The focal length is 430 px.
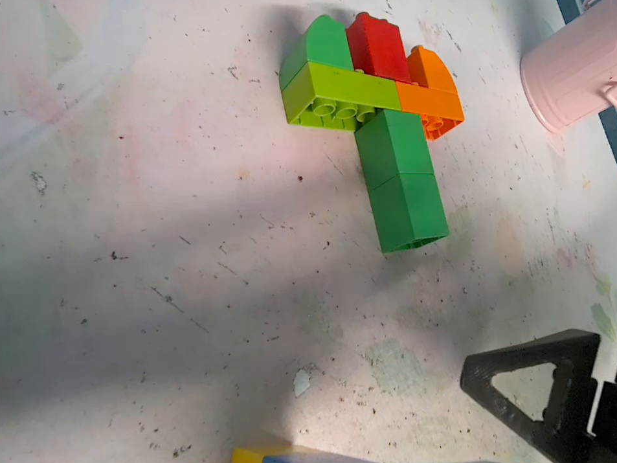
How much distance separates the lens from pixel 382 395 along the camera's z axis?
0.819 feet

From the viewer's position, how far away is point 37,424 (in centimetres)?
17.9

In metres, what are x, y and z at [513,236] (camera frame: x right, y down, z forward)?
(0.182, 0.005, 0.357)

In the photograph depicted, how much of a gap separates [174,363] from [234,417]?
36 mm

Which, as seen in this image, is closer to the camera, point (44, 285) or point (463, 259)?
point (44, 285)

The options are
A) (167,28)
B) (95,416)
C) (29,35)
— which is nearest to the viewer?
(95,416)

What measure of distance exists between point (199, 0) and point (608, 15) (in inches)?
13.80

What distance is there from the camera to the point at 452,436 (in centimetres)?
26.6

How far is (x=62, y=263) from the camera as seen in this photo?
0.197 meters

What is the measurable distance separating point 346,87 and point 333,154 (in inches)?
1.61

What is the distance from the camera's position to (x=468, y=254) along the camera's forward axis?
0.320 m

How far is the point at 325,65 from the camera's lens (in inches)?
9.87

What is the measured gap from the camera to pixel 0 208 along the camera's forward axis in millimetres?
193

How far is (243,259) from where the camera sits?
0.762ft

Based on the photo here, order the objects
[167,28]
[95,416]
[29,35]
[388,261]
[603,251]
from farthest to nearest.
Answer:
[603,251], [388,261], [167,28], [29,35], [95,416]

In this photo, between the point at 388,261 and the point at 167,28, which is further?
the point at 388,261

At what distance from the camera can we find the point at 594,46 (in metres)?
0.370

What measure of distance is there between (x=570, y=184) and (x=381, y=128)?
0.298 meters

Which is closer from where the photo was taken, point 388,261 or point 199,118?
point 199,118

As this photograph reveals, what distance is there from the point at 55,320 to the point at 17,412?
0.032 meters

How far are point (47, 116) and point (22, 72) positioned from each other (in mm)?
19

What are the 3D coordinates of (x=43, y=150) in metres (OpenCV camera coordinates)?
(-0.103, -0.030, 0.206)

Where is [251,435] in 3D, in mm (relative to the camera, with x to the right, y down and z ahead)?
(-24, 90, 210)
